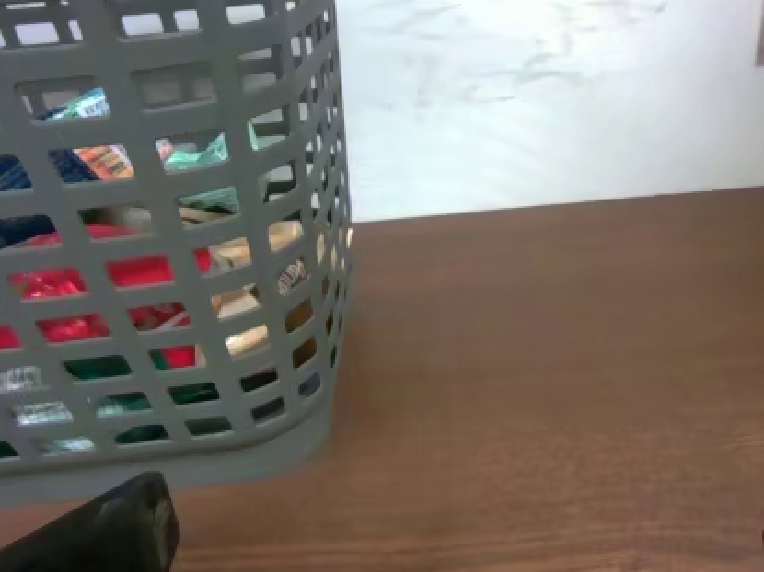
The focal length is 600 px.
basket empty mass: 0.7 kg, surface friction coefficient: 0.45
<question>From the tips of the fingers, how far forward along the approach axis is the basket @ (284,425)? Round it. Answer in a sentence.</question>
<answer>The approach depth from the fingertips to the basket @ (284,425) is about 18 cm.</answer>
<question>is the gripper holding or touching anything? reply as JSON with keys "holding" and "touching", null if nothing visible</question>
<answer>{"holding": null, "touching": null}</answer>
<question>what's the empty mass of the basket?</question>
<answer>The basket's empty mass is 0.7 kg.</answer>
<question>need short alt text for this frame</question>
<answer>Grey plastic basket of colourful packets on a brown surface, with a dark gripper tip in the corner.</answer>
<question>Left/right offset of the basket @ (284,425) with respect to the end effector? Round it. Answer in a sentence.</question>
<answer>Seen from the wrist camera, the basket @ (284,425) is offset from the fingertips by 10 cm left.</answer>
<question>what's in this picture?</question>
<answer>A grey plastic basket with rectangular holes, filled with colourful packaged items, sits on a brown wood-look surface in front of a white marbled wall.</answer>
